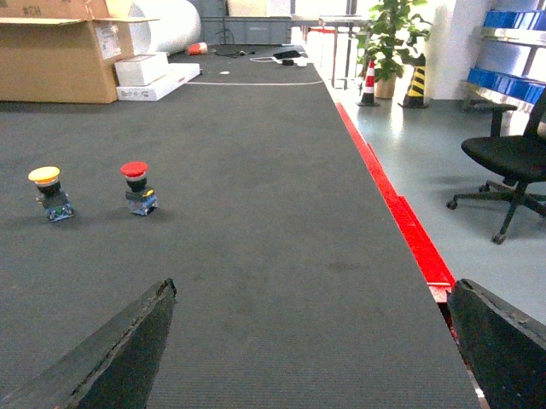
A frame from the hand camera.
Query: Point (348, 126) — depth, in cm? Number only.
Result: 95.2
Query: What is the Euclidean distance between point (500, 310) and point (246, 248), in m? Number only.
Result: 0.403
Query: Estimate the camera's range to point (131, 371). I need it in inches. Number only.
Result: 3.0
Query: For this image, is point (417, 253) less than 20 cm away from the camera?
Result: no
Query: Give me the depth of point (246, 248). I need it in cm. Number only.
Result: 47.3
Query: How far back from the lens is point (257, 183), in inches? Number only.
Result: 25.5
